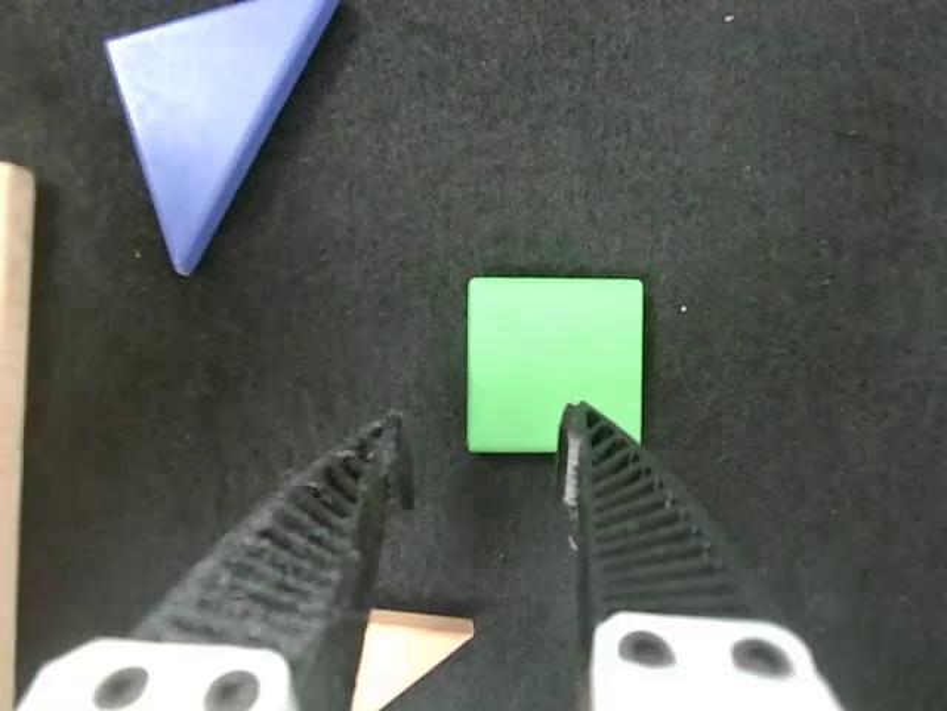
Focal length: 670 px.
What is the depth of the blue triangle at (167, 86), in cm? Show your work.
Actual size ≈ 3.4 cm
Endpoints: (108, 54), (263, 139)
Size in pixels = √((263 - 108)² + (139 - 54)²) = 177 px
Distance = focal length × actual size / size in pixels = 670 × 3.4 / 177 = 12.9 cm
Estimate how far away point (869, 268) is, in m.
0.144
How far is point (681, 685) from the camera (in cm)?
6.8
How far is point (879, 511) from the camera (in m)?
0.144
